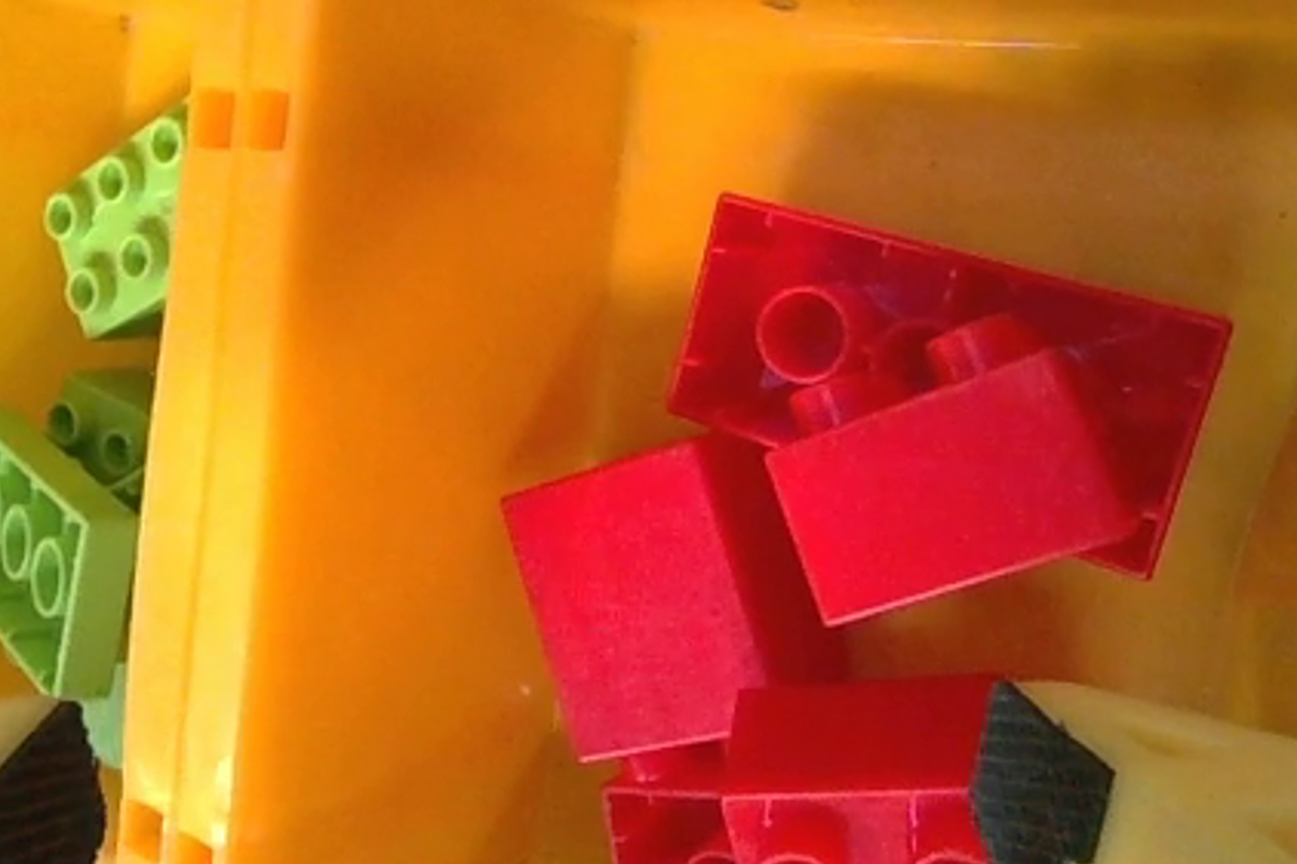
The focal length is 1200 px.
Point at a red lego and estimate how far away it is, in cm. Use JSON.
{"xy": [668, 588], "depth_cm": 15.9}
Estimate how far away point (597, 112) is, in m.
0.186
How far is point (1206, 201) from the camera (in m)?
0.154
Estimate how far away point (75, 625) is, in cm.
19.0
